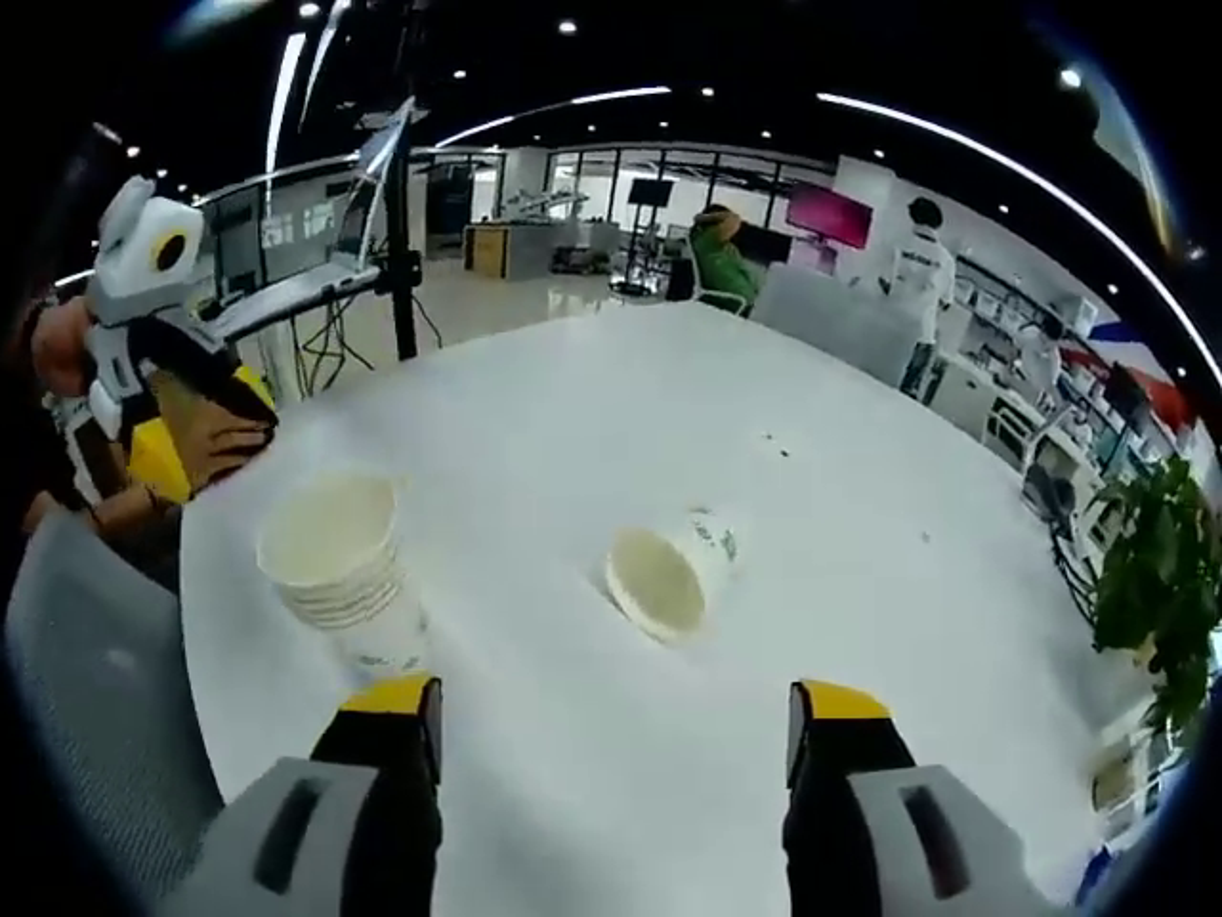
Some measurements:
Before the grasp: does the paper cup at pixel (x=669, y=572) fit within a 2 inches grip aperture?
no
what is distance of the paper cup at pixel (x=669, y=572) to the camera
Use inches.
roughly 8.7 inches
